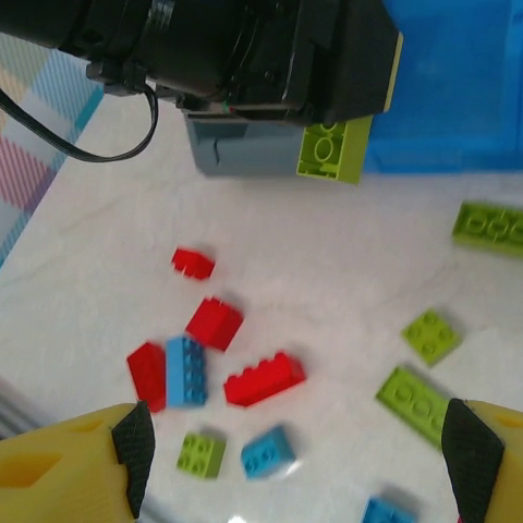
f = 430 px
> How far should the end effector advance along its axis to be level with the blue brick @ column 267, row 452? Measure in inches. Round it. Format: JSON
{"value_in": 6}
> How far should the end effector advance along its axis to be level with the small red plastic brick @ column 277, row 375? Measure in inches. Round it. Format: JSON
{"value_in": 8}
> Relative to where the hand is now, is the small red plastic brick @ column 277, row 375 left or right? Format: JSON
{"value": "left"}
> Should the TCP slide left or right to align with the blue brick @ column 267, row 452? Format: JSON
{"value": "left"}
